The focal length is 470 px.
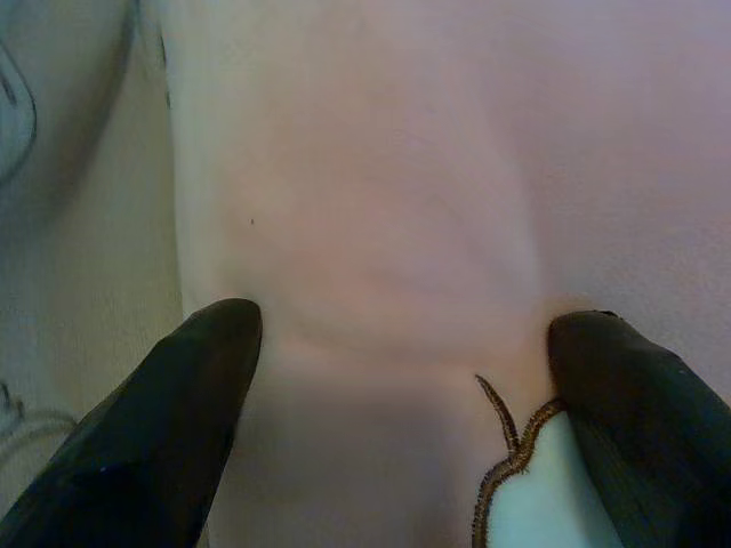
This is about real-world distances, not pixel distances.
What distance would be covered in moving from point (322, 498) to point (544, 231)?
70mm

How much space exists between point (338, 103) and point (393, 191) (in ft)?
0.07

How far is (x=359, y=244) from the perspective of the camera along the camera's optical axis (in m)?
0.10

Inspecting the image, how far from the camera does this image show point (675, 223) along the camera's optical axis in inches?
3.66

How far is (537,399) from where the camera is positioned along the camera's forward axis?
0.09m

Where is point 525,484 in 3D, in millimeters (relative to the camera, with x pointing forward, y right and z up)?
(87, 30, -40)

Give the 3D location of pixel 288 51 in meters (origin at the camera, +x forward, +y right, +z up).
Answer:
(0.102, -0.018, 0.049)

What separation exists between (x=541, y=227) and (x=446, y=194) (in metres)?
0.02

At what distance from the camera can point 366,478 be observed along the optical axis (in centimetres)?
9.1

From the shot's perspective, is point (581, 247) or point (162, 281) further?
point (162, 281)

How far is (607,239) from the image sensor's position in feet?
0.31

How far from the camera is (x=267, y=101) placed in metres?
0.10

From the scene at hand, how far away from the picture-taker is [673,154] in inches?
3.65

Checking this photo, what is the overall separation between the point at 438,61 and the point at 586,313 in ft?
0.19

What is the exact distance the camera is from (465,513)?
0.283 ft

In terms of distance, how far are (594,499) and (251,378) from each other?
0.07 metres

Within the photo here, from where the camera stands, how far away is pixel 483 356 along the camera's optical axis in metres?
0.09

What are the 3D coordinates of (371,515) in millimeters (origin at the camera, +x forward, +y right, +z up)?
(88, 1, -46)

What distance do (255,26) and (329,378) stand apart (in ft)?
0.26

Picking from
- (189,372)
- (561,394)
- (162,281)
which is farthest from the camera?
(162,281)

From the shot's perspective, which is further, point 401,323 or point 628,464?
point 401,323

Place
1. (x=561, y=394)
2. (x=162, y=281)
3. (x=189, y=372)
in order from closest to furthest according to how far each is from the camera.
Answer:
1. (x=189, y=372)
2. (x=561, y=394)
3. (x=162, y=281)
